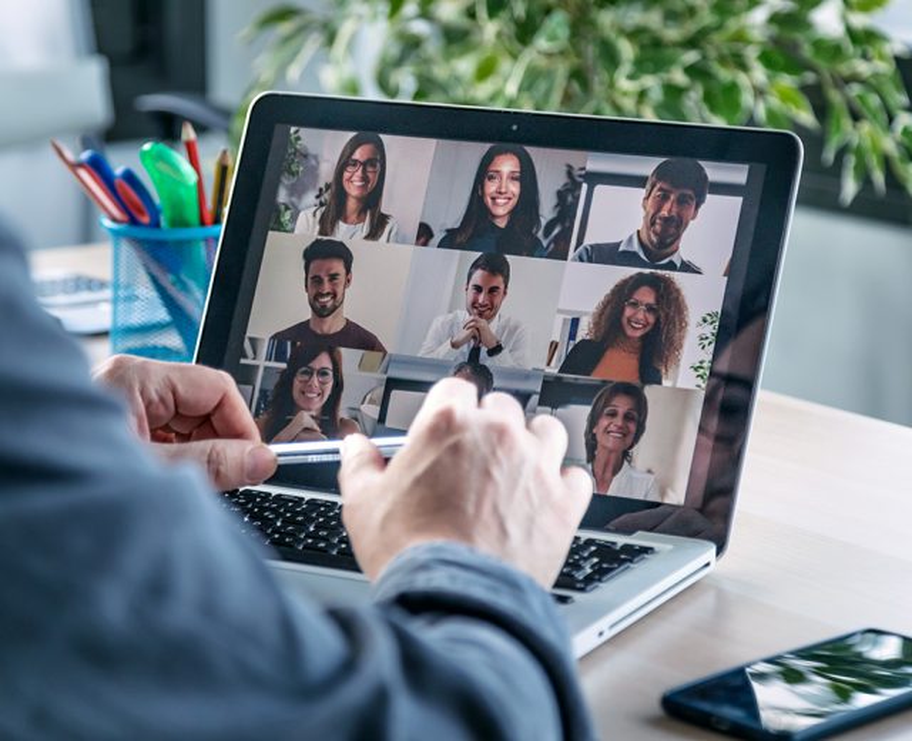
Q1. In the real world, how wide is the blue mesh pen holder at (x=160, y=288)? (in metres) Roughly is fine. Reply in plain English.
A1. The blue mesh pen holder at (x=160, y=288) is approximately 0.09 m in width.

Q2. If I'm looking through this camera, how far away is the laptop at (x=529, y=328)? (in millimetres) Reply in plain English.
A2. Measured from the camera, the laptop at (x=529, y=328) is 1332 mm away.

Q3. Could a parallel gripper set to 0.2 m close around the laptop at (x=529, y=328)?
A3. No.

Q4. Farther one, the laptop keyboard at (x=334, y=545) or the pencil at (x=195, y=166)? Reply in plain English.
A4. Between the laptop keyboard at (x=334, y=545) and the pencil at (x=195, y=166), the object deeper in the scene is the pencil.

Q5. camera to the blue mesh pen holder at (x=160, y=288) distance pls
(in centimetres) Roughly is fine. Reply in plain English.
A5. From the lens, the blue mesh pen holder at (x=160, y=288) is about 158 cm away.

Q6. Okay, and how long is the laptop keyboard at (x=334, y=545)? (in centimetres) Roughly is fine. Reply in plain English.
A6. Lengthwise, the laptop keyboard at (x=334, y=545) comes in at around 25 cm.

